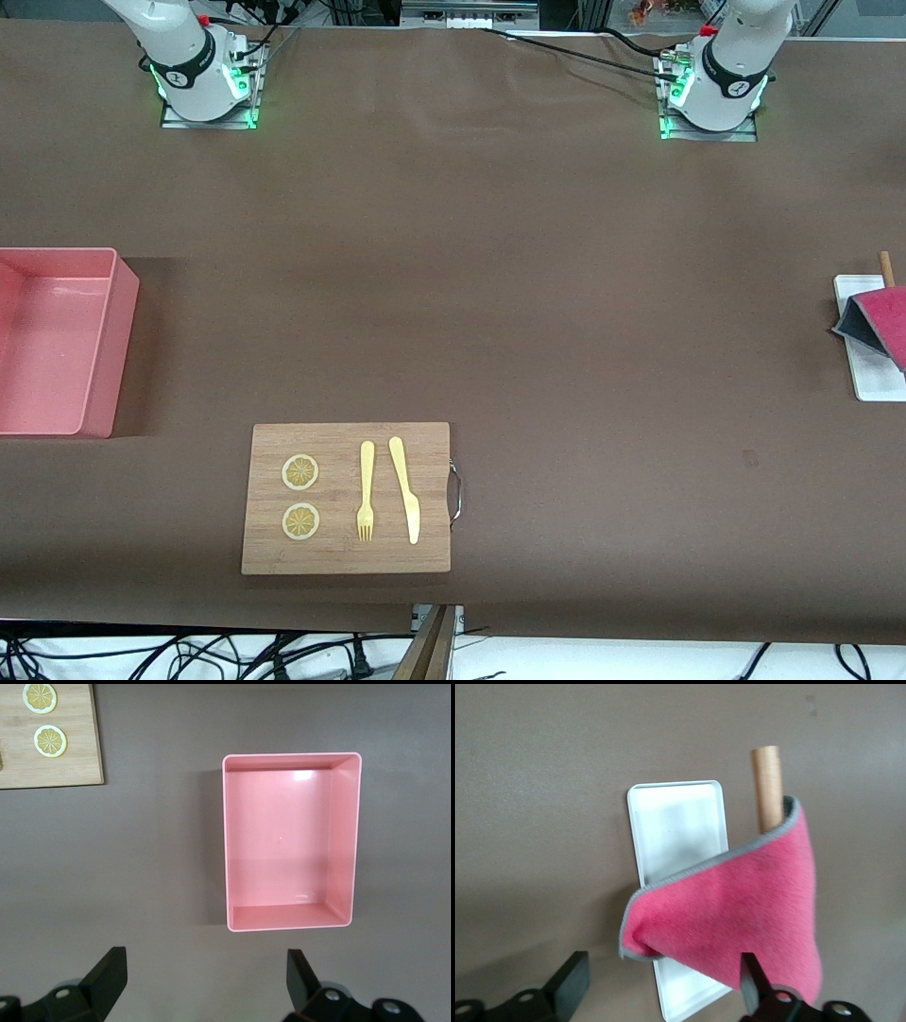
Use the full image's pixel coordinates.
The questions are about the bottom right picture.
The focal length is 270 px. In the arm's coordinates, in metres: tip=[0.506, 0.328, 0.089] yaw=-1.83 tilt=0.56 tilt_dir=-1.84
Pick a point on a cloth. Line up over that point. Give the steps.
Cloth: at (737, 910)
Where the gripper would land: (637, 936)
Gap right in the image ≈ 0.041 m
Gap up in the image ≈ 0.028 m
Image right, in the arm's axes = (cos(yaw), sin(yaw)) = (cos(-1.83), sin(-1.83)) = (-0.256, -0.967)
Image up, in the arm's axes = (-sin(yaw), cos(yaw)) = (0.967, -0.256)
Move = gap right × image right + gap up × image up = 0.041 × (-0.256, -0.967) + 0.028 × (0.967, -0.256) = (0.017, -0.047) m
Target = tip + move = (0.506, 0.328) + (0.017, -0.047) = (0.523, 0.281) m
Distance to move = √(0.017² + (-0.047)²) = 0.050 m
Lined up to begin with (within 0.02 m)? 0.050 ≥ 0.02, so no
